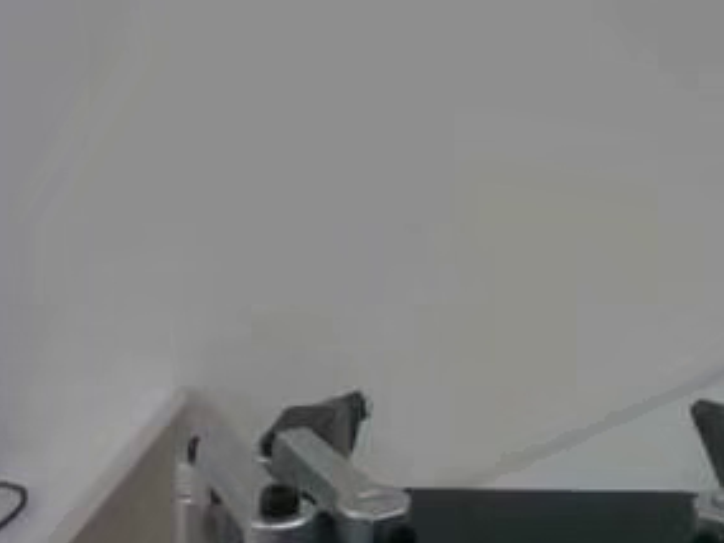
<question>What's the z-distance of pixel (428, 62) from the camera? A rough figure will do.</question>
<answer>Roughly 70 centimeters from the viewpoint.</answer>
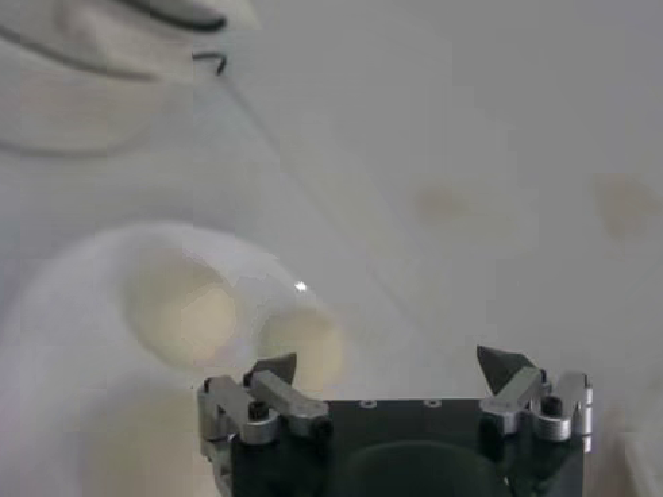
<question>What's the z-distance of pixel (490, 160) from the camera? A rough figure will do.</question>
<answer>Roughly 59 centimeters from the viewpoint.</answer>
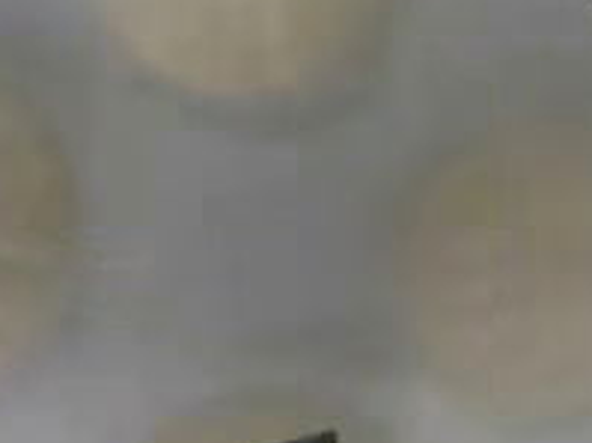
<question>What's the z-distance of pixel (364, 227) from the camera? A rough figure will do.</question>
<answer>Roughly 27 centimeters from the viewpoint.</answer>
